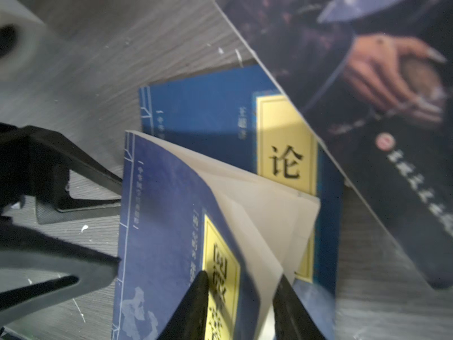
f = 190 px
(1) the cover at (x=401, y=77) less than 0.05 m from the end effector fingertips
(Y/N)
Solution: N
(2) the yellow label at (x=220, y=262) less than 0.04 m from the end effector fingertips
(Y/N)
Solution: Y
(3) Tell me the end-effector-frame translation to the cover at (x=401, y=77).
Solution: 0.055 m right, then 0.086 m up, then 0.011 m forward
